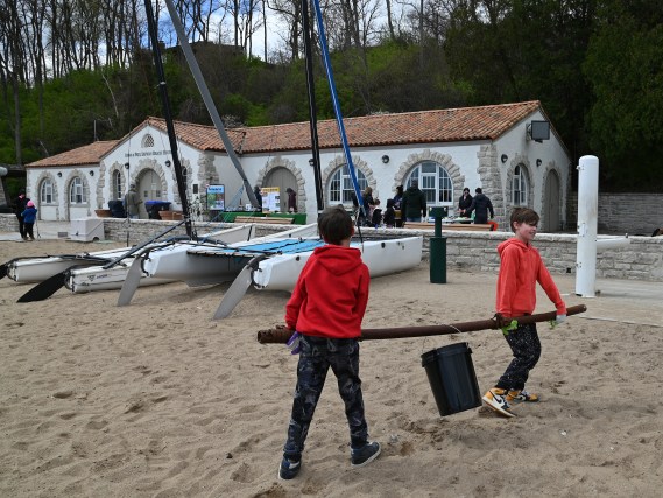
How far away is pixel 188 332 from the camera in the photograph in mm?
7799

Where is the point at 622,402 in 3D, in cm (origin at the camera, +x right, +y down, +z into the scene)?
(214, 113, 479)

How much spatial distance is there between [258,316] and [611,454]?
5480 millimetres

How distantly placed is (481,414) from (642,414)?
43.4 inches

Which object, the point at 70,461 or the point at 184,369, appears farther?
the point at 184,369

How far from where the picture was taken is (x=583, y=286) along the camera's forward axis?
9.39 meters

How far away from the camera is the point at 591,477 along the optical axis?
362 centimetres

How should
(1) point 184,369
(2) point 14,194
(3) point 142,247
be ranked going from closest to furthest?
(1) point 184,369 → (3) point 142,247 → (2) point 14,194

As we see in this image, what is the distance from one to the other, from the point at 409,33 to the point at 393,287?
36180 mm

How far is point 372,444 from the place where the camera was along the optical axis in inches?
155

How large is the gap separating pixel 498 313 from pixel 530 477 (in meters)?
1.14

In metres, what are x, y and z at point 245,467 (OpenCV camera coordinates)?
(-0.51, 1.30, 3.92)

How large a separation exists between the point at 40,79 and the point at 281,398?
47088 mm

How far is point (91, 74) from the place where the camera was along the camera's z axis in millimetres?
47108

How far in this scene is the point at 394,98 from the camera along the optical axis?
3632 cm

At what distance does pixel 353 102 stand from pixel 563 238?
89.7 feet

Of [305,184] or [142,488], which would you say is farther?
[305,184]

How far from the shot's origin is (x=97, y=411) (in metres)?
5.01

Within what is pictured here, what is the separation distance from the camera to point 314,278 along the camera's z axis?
12.3 ft

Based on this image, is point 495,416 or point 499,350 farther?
point 499,350

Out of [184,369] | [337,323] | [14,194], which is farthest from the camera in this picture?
[14,194]

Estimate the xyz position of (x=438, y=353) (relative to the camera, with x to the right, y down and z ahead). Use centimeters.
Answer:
(67, 66, 412)

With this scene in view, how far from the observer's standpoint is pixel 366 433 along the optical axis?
3.88m
